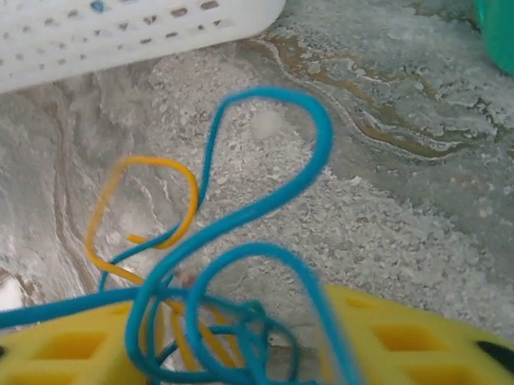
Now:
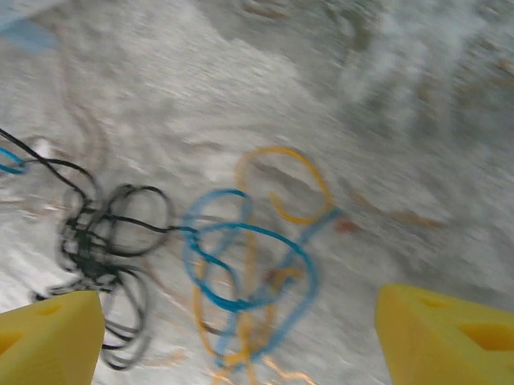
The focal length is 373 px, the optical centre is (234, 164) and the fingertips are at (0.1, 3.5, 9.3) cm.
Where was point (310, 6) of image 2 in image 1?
[482, 143]
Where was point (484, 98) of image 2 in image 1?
out of view
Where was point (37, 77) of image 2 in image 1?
[17, 177]
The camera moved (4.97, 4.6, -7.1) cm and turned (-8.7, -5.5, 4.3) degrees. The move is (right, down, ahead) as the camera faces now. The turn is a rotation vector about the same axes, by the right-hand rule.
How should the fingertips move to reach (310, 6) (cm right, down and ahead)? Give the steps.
Same point in image 1: (482, 143)
Lens distortion: small
Without the rotation = (482, 143) rotated by (8.7, 5.5, -4.3) degrees = (540, 59)
Shift in x = 540 - 310 = 230 px
Pixels from centre = 540 - 234 = 306 px
Depth = (focal length × move right - pixels from centre × move ahead) / shift = (373 × 4.97 - 306 × (-7.1)) / 230 = (1853.81 - (-2172.6)) / 230 = 4026.41 / 230 = 17.5 cm
Right of the camera = (x - centre x) × depth / focal length = (310 - 234) × 17.5 / 373 = 3.6 cm
Down from the camera = (y - centre y) × depth / focal length = (6 - 164) × 17.5 / 373 = -7.4 cm
From the fingertips = (right, down, depth) - fingertips = (3.6, -7.4, 17.5) - (0.1, 3.5, 9.3) = (3.5, -10.9, 8.2) cm
Is that point where the fingertips would close? no
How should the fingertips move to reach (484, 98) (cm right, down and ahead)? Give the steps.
Same point in image 1: out of view, so can't triangulate
Depth by eye ≈ 13.4 cm
Right of the camera = (x - centre x) × depth / focal length = (484 - 234) × 13.4 / 373 = 9.0 cm
Down from the camera = (y - centre y) × depth / focal length = (98 - 164) × 13.4 / 373 = -2.4 cm
From the fingertips = (right, down, depth) - fingertips = (9.0, -2.4, 13.4) - (0.1, 3.5, 9.3) = (8.9, -5.9, 4.1) cm
Is that point where the fingertips would close? no
